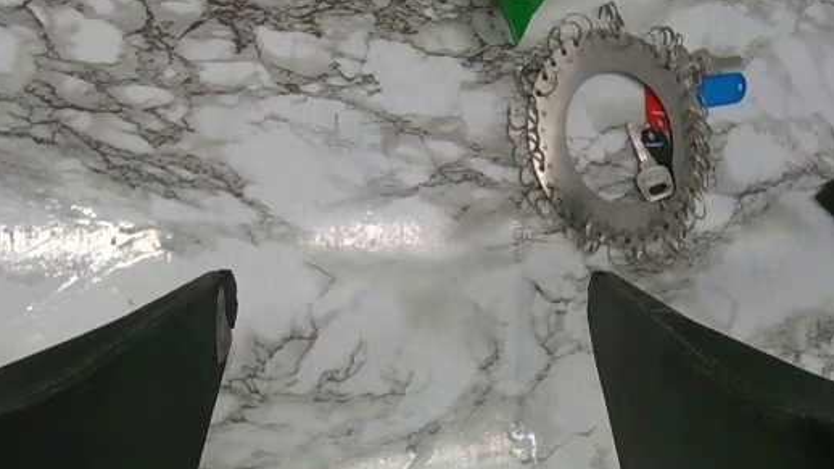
Operator: To approach the red tag at (654, 110) from its side facing away from the gripper, should you come in from the left or right, in the camera's view?
Robot: right
Operator: If the photo were rotated 90 degrees clockwise, which would be further left: the red tag at (654, 110) or the silver key at (654, 184)?
Robot: the silver key
Operator: Scanning the photo from top to bottom, which of the silver key at (654, 184) or the blue tag at (718, 87) would you reach first?
Robot: the blue tag
